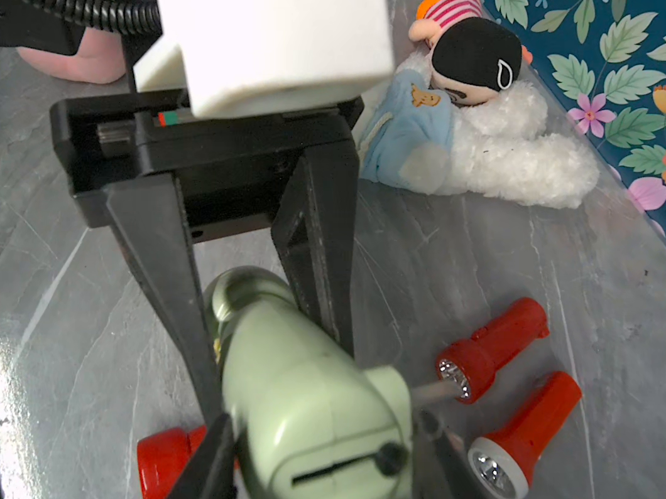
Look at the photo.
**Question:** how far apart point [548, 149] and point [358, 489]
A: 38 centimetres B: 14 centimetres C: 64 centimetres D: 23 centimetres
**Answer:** A

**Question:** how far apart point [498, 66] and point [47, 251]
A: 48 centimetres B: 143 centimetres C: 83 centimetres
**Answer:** A

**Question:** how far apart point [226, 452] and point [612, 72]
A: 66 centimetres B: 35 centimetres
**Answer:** A

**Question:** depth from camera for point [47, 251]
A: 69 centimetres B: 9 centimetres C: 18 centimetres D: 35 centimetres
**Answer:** D

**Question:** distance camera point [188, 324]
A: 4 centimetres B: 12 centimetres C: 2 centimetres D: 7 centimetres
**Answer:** B

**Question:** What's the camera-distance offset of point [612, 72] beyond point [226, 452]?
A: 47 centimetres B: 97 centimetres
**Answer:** A

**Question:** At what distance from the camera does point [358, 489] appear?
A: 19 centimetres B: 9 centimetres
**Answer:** B

